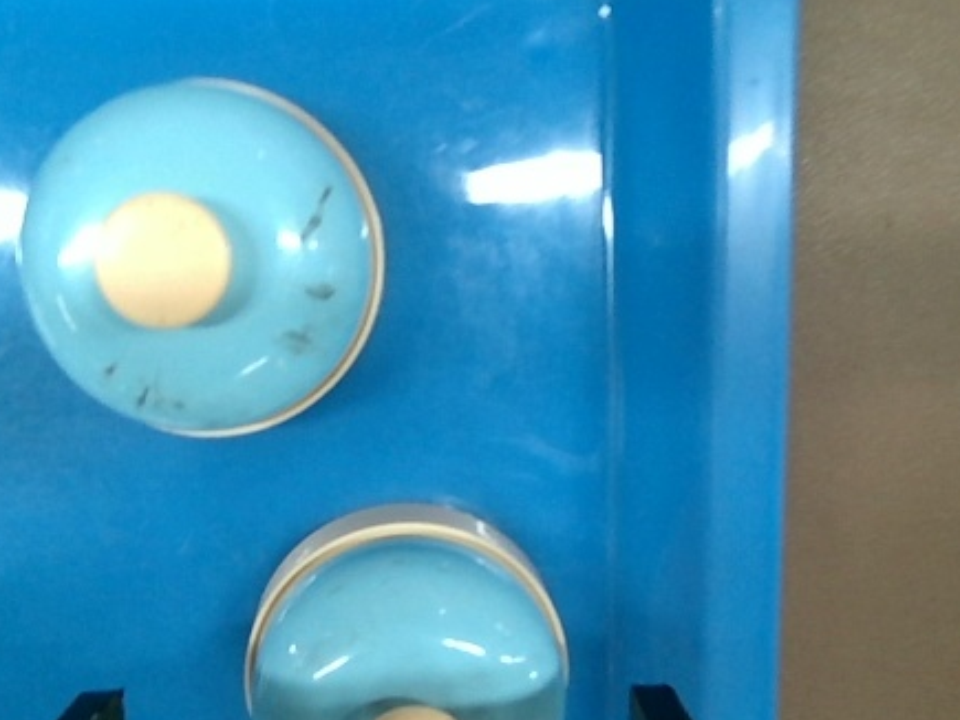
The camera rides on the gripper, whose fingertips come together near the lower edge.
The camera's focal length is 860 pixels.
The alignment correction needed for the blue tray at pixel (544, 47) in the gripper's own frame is 3.2 centimetres right and 12.5 centimetres up.
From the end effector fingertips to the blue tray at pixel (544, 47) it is 13.0 centimetres.
